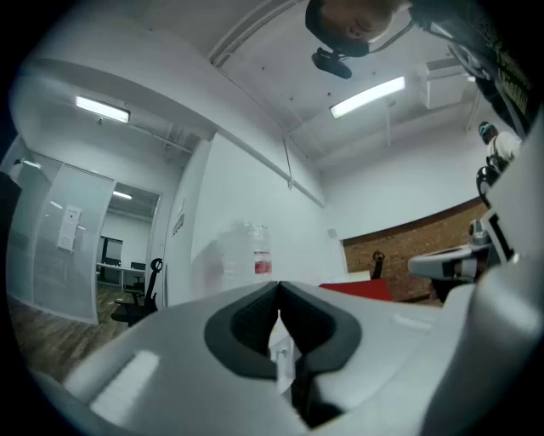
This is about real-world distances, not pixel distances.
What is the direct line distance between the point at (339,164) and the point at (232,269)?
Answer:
approx 263 centimetres
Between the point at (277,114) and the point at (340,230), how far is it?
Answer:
About 211 centimetres, straight-line.
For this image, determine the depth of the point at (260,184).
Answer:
It's 106 centimetres away.
